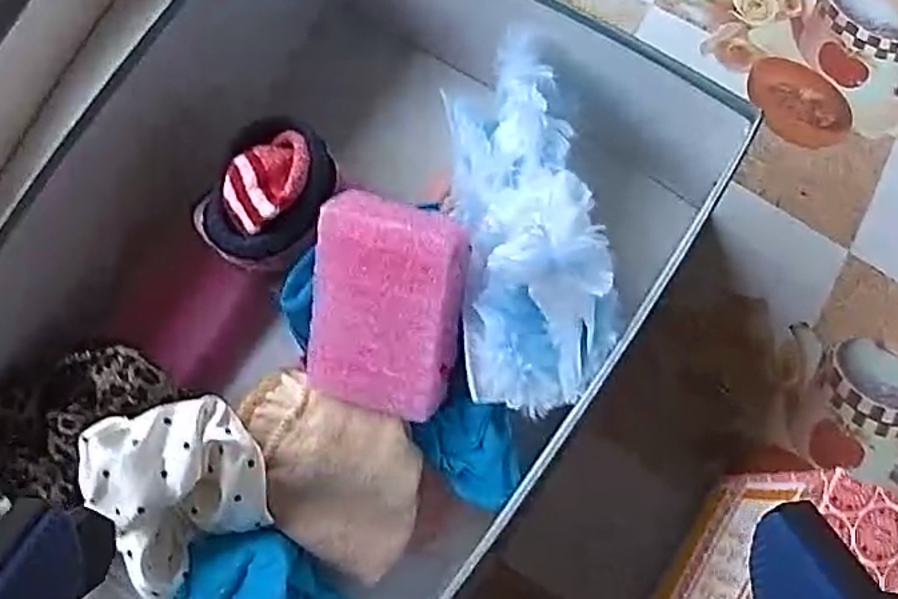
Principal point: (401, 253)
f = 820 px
Prompt: pos of the sponge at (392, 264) relative to cam, x right, y down, z forward, in millimetres
Response: -6, -2, 258

